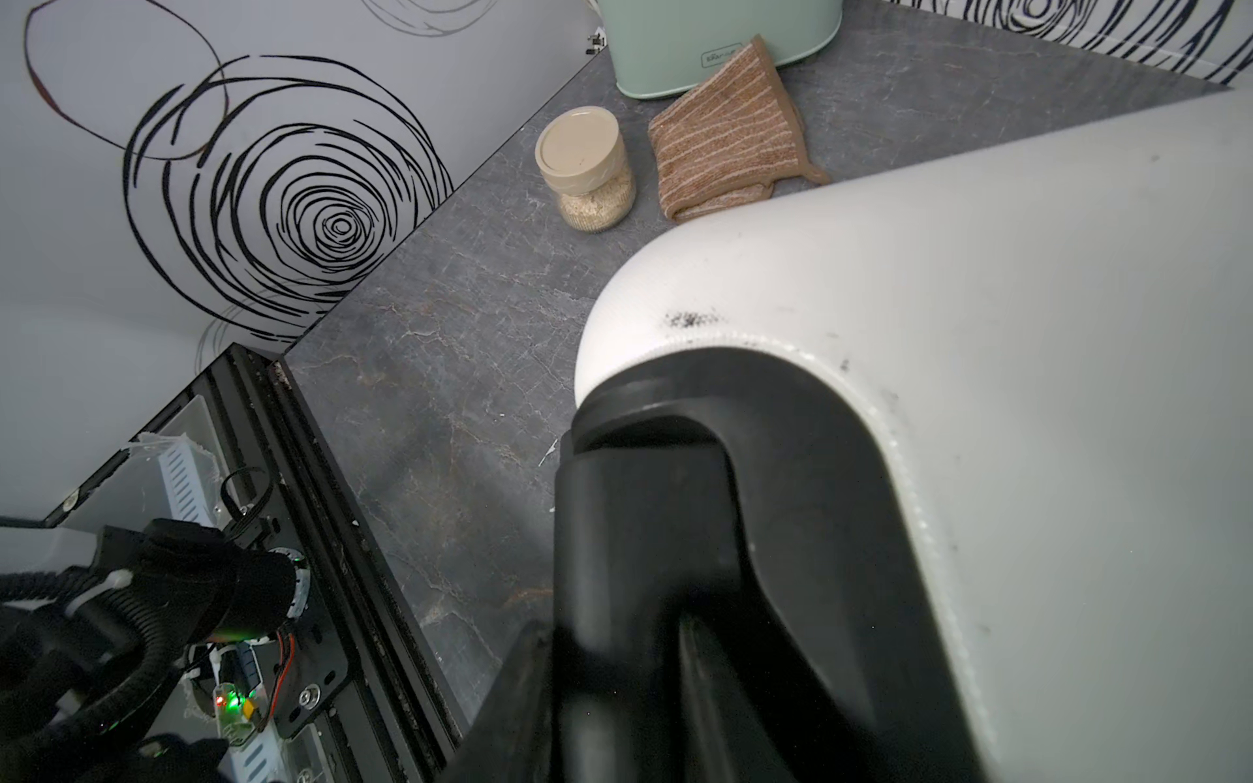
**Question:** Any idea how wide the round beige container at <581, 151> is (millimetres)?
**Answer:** Something like 75 mm.

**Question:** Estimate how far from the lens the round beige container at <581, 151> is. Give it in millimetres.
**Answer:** Its depth is about 387 mm.

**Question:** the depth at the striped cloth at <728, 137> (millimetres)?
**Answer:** About 412 mm.

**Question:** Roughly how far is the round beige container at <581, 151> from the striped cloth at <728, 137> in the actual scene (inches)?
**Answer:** Looks like 6 in.

